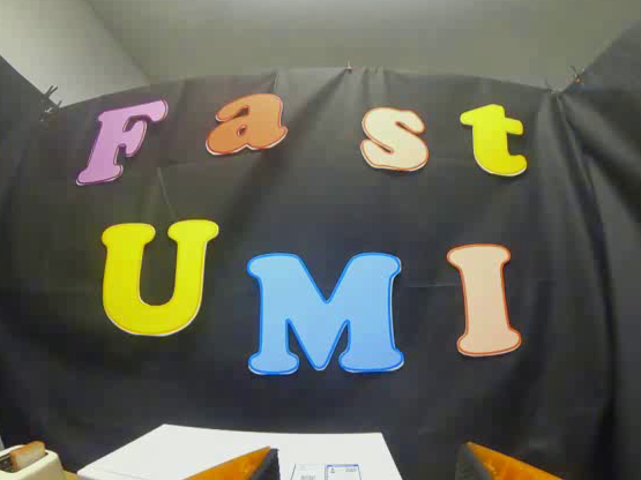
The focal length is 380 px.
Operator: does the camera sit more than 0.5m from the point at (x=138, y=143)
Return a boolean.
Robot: True
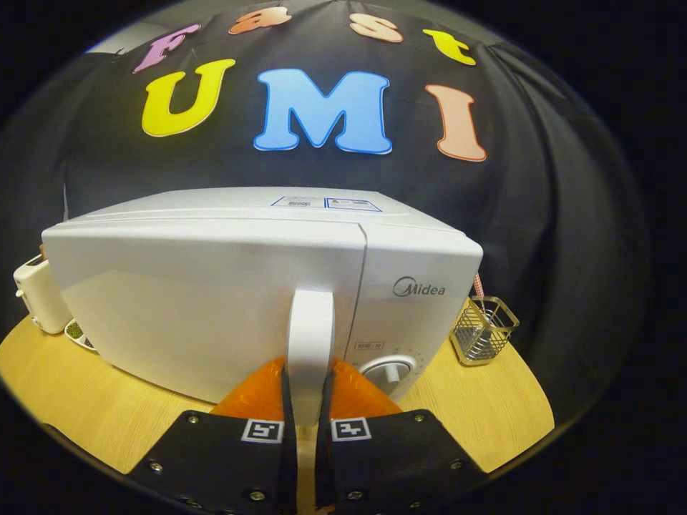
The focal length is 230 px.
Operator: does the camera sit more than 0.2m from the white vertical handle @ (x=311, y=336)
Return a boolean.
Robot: False
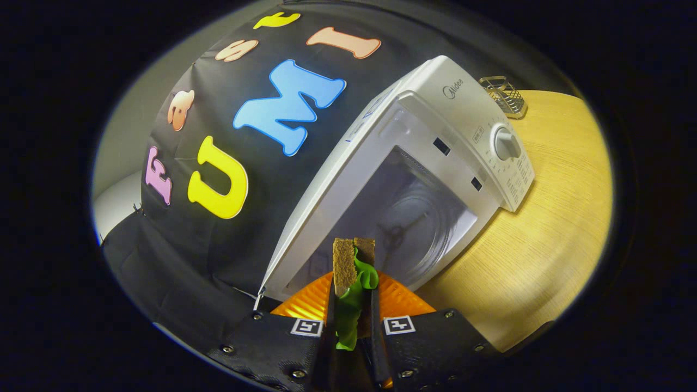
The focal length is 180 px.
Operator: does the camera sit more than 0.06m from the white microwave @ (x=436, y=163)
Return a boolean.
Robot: True
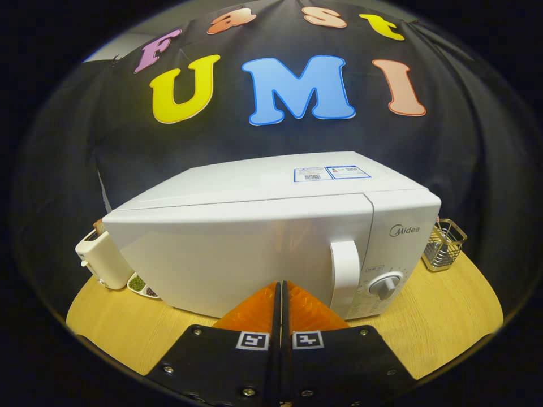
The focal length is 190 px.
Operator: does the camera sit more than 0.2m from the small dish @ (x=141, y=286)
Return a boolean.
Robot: True
